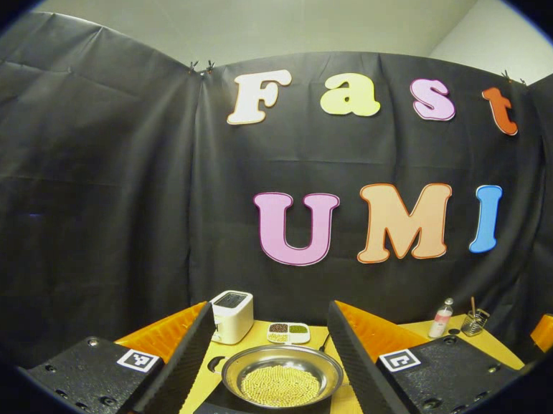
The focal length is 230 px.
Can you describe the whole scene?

A yellow table stands in front of a black curtain decorated with large colorful letters that read "Fast UMI". On the table are a metal bowl full of small yellowish pieces, a white appliance, a small divided tray and a bottle. Black and orange gripper jaws with square printed markers come in from both sides at the bottom.

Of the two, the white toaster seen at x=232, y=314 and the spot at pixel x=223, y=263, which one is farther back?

the spot at pixel x=223, y=263

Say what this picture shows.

A gripper's two jaws reach toward a metal bowl of small yellowish pieces on a yellow table, with colorful letters on a black backdrop behind it.

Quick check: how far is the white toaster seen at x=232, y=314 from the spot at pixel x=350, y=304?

0.435 m

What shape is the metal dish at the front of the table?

Round, like a shallow bowl

